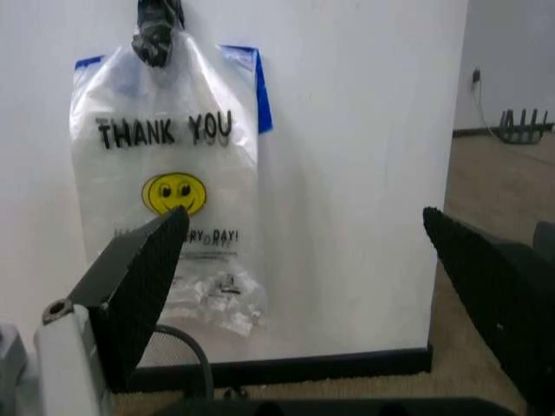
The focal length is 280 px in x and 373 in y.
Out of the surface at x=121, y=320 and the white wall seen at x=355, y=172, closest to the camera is the surface at x=121, y=320.
